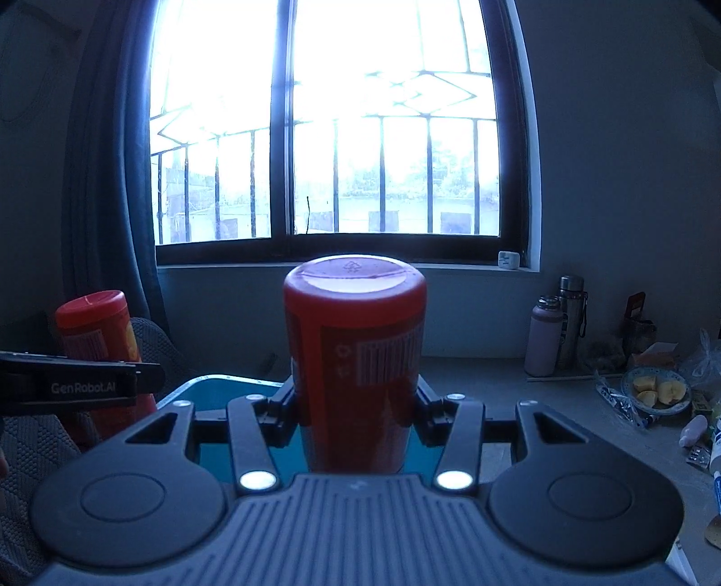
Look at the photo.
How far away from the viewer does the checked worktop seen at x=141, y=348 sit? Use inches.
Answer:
I can't tell, because I don't see any checked worktop.
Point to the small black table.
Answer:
I can't find the small black table in this picture.
